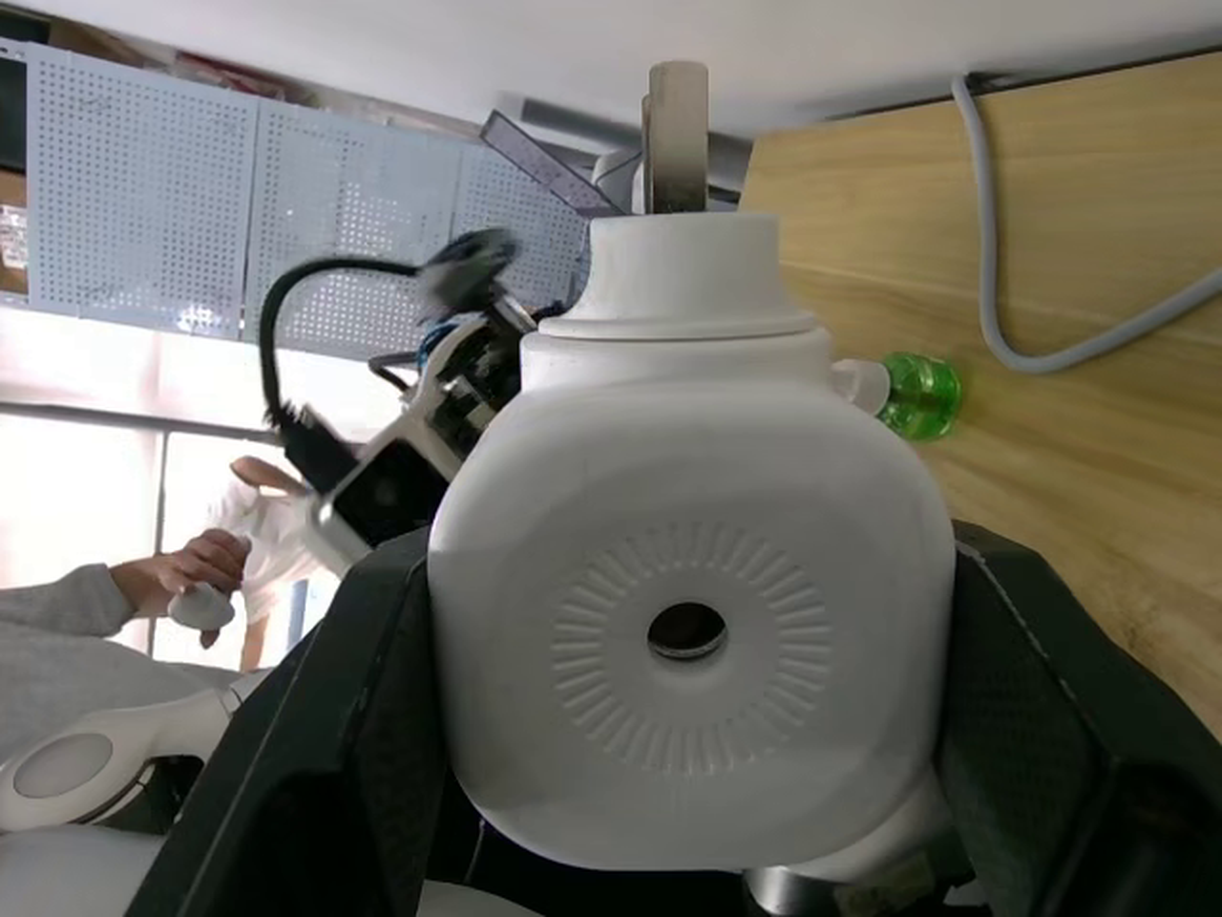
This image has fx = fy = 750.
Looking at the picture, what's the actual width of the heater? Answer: 5.4 cm.
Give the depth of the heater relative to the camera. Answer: 8.1 cm.
